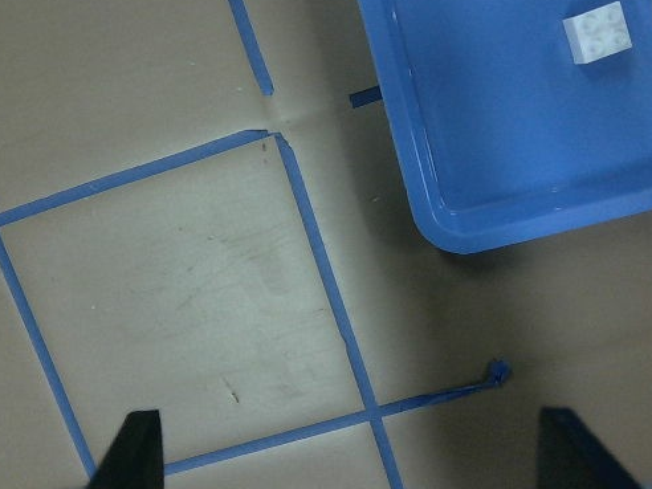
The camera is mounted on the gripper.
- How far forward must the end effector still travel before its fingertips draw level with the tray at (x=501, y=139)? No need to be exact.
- 296 mm
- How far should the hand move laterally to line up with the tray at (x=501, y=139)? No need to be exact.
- Right 128 mm
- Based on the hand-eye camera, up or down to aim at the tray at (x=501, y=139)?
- Up
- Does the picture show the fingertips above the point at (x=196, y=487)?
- Yes
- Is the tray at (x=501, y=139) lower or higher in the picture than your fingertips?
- Higher
